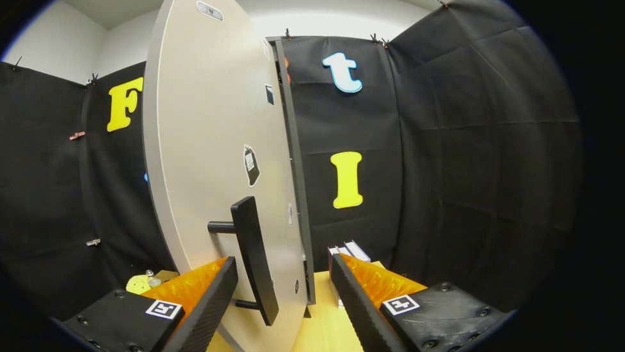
Query: What's the straight distance from the surface at column 184, row 290 over to the surface at column 360, row 120? Reply in plain English.
Result: About 103.2 centimeters apart.
Query: Which is further into the scene, the surface at column 151, row 243 or the surface at column 184, row 290? Reply in plain English.
Result: The surface at column 151, row 243, I'd say.
Query: How far off is the surface at column 360, row 120 from whoever took this picture? Reply in plain English.
Result: That's 99.0 centimeters.
Query: How far is the surface at column 396, row 161 away from the surface at column 151, row 243? Reply in plain English.
Result: My estimate is 132.9 centimeters.
Query: Compare the depth of the surface at column 275, row 17 and the surface at column 115, row 176. Which is farther? Reply in plain English.
Result: I think the surface at column 275, row 17.
Query: please estimate depth for the surface at column 343, row 163
Reply in plain English.
Result: I'd estimate 100.1 centimeters.
Query: Guess how far the surface at column 396, row 161 is from the lens. Reply in plain English.
Result: 105.1 centimeters or so.
